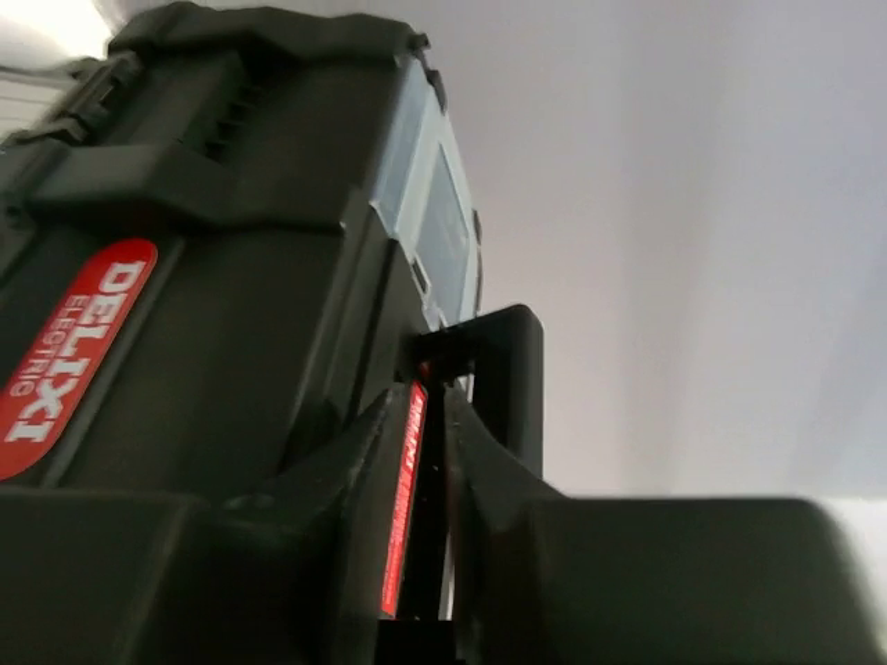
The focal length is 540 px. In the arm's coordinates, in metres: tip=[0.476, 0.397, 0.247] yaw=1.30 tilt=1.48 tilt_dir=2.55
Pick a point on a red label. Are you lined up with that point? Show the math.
Red label: at (76, 353)
Going straight down, the gripper lands at: (343, 405)
Offset right in the picture ~ -0.035 m
Offset up in the picture ~ 0.010 m
Picture right, in the arm's axes = (cos(yaw), sin(yaw)) = (cos(1.30), sin(1.30)) = (0.267, 0.964)
Picture up, in the arm's axes = (-sin(yaw), cos(yaw)) = (-0.964, 0.267)
Move = offset right * picture right + offset up * picture up = -0.035 * (0.267, 0.964) + 0.010 * (-0.964, 0.267) = (-0.019, -0.031) m
Target = tip + move = (0.476, 0.397) + (-0.019, -0.031) = (0.457, 0.366) m
Distance to move = sqrt((-0.019)**2 + (-0.031)**2) = 0.036 m
Lined up (within 0.02 m)? 0.036 >= 0.02, so no
